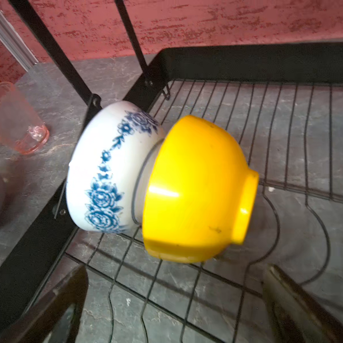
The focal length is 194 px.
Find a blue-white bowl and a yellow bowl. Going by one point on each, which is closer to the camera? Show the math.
Blue-white bowl: at (103, 174), depth ≈ 13.2 cm
Yellow bowl: at (194, 190), depth ≈ 11.1 cm
Comparison: 11.1 < 13.2
Closer: yellow bowl
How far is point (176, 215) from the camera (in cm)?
11.2
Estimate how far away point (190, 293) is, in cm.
17.6
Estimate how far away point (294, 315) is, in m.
0.065
